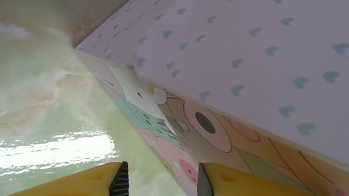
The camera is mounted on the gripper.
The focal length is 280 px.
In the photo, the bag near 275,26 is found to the right of the gripper.
